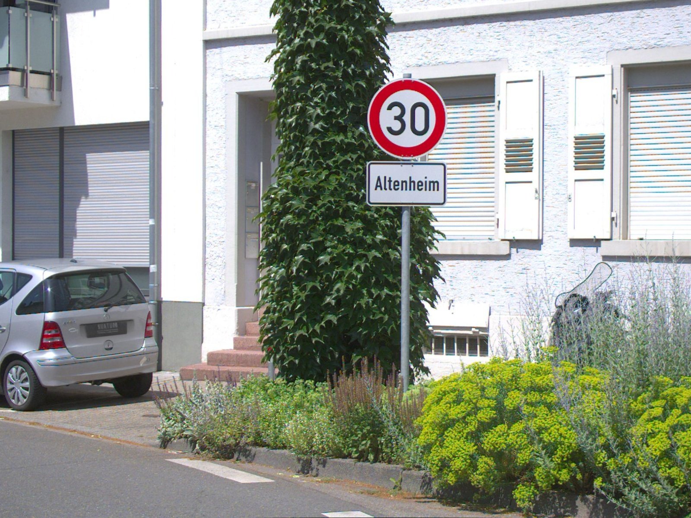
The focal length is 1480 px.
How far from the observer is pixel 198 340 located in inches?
759

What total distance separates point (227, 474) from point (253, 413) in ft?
2.69

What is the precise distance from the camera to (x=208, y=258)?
19181 millimetres

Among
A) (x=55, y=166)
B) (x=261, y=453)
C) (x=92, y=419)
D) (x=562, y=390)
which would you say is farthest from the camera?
(x=55, y=166)

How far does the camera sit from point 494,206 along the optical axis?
17.1m

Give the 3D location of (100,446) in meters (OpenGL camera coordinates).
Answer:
(-2.10, -1.60, -12.77)

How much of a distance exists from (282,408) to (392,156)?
2209 millimetres

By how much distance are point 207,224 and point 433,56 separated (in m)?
3.88

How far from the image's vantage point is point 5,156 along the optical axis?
70.1 ft

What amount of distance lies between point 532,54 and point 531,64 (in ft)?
0.37

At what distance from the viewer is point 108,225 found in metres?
20.5

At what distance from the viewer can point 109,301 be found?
16328mm

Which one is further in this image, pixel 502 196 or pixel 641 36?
pixel 502 196

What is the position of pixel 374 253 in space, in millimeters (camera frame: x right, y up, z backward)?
(223, 42, -11466)

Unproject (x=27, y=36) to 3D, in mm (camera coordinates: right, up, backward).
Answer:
(-4252, 2963, -19879)

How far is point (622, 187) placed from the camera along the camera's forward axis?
16.0 m

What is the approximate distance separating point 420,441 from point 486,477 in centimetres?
101

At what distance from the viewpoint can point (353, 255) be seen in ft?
38.5

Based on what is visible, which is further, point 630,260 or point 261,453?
point 630,260

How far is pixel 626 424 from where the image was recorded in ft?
27.6

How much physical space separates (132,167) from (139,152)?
252mm

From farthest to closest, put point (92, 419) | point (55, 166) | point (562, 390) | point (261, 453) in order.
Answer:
point (55, 166)
point (92, 419)
point (261, 453)
point (562, 390)

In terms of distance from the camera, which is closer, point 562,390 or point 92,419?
point 562,390
